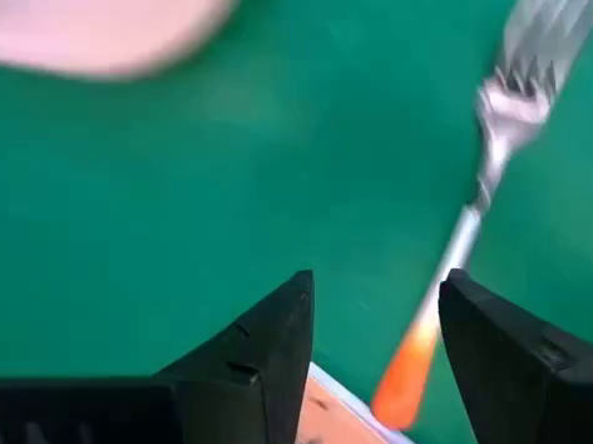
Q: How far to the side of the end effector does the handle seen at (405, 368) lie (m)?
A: 0.016 metres right
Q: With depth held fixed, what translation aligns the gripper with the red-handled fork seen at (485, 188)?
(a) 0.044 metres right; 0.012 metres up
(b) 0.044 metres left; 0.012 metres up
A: a
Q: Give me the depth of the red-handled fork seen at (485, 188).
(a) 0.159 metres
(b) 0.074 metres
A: a
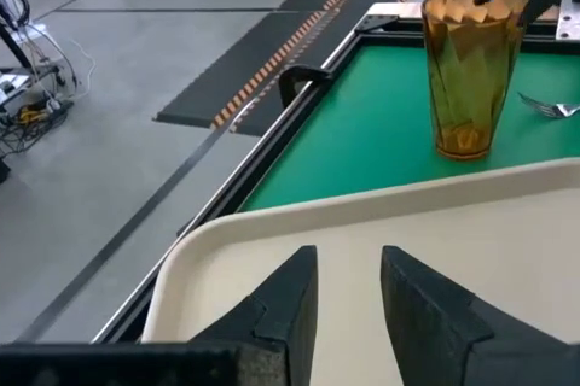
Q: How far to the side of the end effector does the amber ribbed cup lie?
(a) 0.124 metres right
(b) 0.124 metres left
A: a
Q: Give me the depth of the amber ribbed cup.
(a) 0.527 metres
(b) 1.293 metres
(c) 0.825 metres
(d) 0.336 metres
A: d
